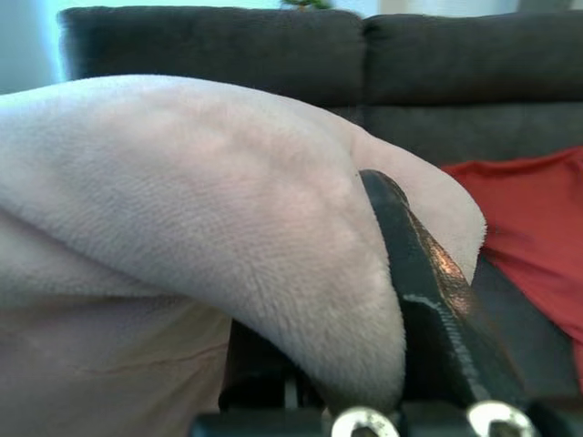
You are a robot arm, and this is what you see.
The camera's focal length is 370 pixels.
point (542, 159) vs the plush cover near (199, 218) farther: point (542, 159)
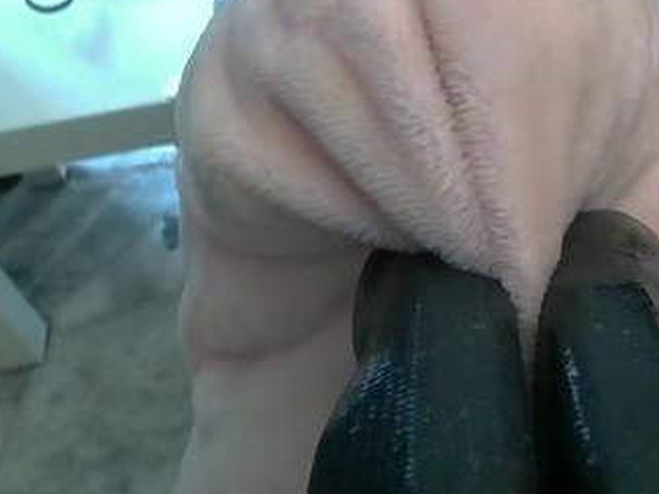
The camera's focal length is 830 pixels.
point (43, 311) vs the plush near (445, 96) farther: point (43, 311)
